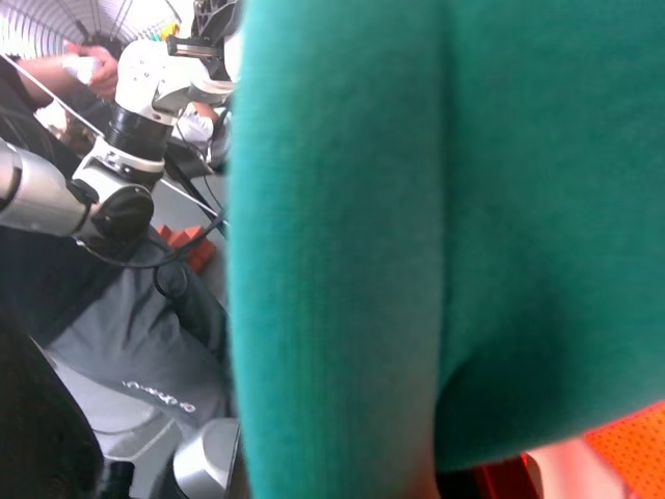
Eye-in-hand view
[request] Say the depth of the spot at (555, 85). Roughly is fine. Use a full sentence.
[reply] The estimated depth of the spot at (555, 85) from the camera is 5 centimetres.
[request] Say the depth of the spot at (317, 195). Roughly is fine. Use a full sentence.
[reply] The estimated depth of the spot at (317, 195) from the camera is 5 centimetres.
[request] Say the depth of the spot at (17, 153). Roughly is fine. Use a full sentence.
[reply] The estimated depth of the spot at (17, 153) from the camera is 33 centimetres.
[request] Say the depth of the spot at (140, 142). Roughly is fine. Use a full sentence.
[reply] The estimated depth of the spot at (140, 142) from the camera is 40 centimetres.
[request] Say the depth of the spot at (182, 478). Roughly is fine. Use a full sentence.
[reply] The estimated depth of the spot at (182, 478) from the camera is 36 centimetres.
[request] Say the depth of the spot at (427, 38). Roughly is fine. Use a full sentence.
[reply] The estimated depth of the spot at (427, 38) from the camera is 5 centimetres.
